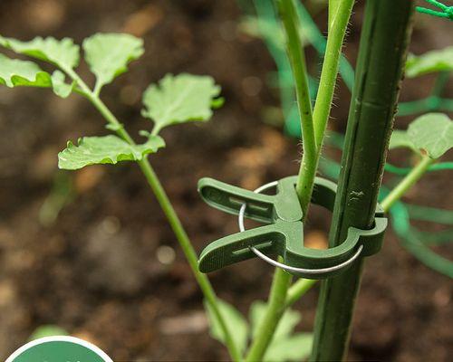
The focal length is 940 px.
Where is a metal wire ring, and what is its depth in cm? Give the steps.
Location: (284, 265)
Edge pixels: (239, 213), (335, 271)
Size in pixels = sqrt((335 - 239)^2 + (271 - 213)^2) = 112 px
Physical size ≈ 3.1 cm
Depth = focal length * physical size / size in pixels = 940 * 3.1 / 112 = 26.0 cm
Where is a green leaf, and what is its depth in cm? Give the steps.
Location: (105, 151)
Edge pixels: (58, 157), (164, 144)
Size in pixels = sqrt((164 - 58)^2 + (157 - 144)^2) = 107 px
Physical size ≈ 3.2 cm
Depth = focal length * physical size / size in pixels = 940 * 3.2 / 107 = 28.1 cm
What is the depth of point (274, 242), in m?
0.266
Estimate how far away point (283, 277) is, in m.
0.293
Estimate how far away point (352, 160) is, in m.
0.257
